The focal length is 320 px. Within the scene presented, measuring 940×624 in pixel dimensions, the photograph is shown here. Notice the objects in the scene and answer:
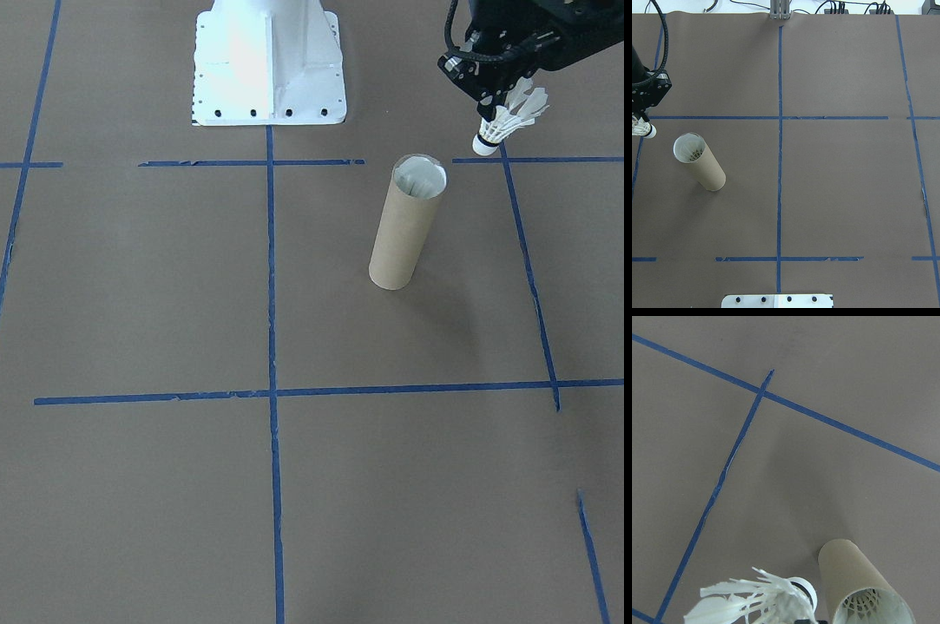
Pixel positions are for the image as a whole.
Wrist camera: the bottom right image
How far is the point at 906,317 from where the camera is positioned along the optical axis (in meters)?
0.500

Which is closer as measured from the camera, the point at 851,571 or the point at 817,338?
the point at 851,571

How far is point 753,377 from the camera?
20.07 inches

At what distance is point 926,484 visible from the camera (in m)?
0.482

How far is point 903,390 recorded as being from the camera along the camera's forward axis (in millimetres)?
493

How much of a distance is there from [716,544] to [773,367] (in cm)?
29.0

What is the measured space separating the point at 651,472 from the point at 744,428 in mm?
164

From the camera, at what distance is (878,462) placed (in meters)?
0.489

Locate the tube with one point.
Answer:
[862, 592]

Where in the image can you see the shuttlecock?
(753, 607)

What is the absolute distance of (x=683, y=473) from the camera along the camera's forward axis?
0.508 m

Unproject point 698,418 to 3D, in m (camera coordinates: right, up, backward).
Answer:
(-0.139, 0.082, -0.512)

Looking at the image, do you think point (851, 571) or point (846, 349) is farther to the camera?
point (846, 349)

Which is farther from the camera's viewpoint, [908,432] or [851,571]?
[908,432]

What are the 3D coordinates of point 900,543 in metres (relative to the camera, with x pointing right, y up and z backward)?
(0.171, -0.110, -0.479)

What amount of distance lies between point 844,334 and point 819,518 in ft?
0.949

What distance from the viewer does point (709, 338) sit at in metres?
0.518

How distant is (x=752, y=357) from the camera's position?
0.512 meters

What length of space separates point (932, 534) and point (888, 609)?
0.719 feet
